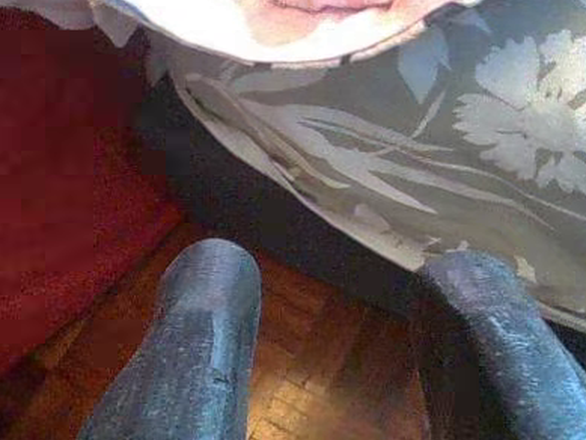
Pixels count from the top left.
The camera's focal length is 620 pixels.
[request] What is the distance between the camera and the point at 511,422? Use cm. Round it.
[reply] It's roughly 6 cm from the lens.
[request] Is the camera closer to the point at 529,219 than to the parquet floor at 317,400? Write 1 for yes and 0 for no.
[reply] 1
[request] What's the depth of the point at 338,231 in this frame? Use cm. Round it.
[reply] 54 cm, roughly.
